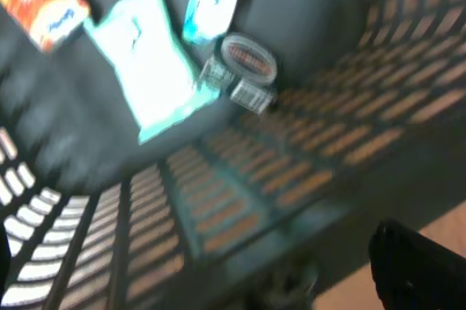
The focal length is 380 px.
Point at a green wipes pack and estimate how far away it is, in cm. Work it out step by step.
Location: (133, 36)
Endpoints: (116, 6), (181, 120)
Span in pixels = sqrt((181 - 116)**2 + (120 - 6)**2) = 131 px
Real span ~ 11.5 cm
Depth = focal length * real span / span in pixels = 380 * 11.5 / 131 = 33.4 cm
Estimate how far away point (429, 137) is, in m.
0.15
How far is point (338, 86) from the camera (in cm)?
28.4
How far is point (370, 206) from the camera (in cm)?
12.5
